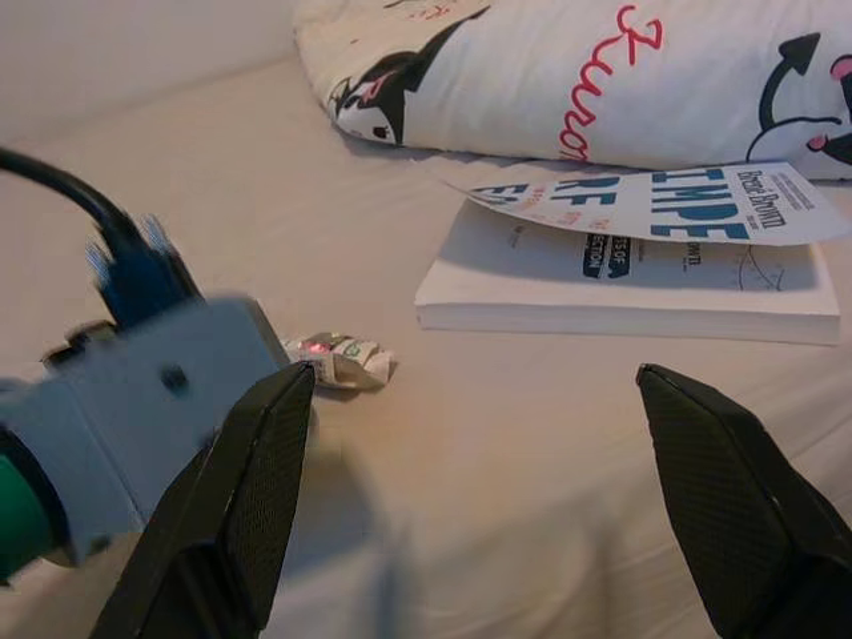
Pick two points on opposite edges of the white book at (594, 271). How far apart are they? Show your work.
Real size ≈ 19.6 cm
Edges: (433, 265), (829, 280)
Size in the image = √((829 - 433)² + (280 - 265)²) = 396 px
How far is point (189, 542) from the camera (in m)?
0.064
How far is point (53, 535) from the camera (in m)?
0.142
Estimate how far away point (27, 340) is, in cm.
39.3
